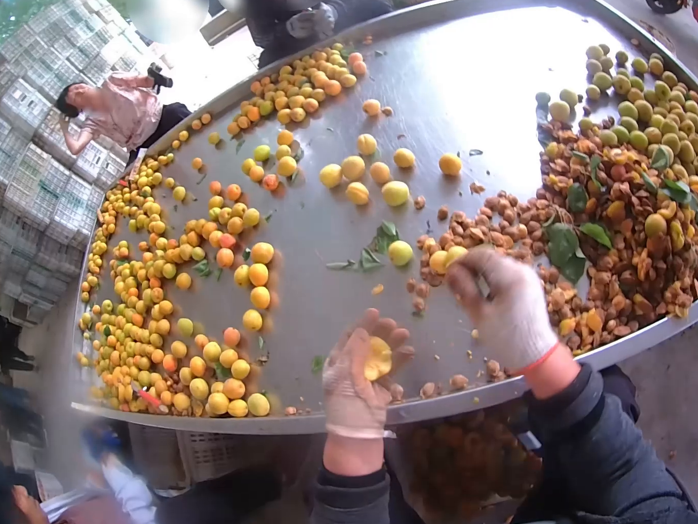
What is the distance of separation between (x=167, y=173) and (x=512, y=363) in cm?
115.1

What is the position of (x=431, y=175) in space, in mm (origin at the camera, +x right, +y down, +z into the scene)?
(147, -156, 543)

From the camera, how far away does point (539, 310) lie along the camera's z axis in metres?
0.244

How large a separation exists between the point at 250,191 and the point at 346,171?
28.4cm

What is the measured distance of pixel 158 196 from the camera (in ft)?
3.060

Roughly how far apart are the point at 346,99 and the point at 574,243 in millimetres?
630

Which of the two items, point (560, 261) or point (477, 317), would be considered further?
point (560, 261)

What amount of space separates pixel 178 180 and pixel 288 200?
52.0 cm

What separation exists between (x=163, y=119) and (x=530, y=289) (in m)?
1.722

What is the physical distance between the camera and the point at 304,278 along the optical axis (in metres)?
0.566

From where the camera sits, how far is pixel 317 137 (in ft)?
2.311

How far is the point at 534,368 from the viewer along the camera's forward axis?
0.773ft

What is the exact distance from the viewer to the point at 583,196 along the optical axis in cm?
38.5

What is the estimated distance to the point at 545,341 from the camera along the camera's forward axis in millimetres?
236

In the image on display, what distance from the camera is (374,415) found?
0.946 ft

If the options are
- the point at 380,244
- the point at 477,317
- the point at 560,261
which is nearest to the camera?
the point at 477,317

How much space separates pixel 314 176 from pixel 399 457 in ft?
2.022

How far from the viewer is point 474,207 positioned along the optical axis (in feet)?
1.579

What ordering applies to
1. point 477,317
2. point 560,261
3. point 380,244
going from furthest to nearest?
point 380,244
point 560,261
point 477,317

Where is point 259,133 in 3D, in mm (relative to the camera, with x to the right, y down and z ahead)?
(-260, -366, 825)

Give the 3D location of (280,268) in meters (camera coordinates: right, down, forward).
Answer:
(-0.132, 0.013, 0.595)
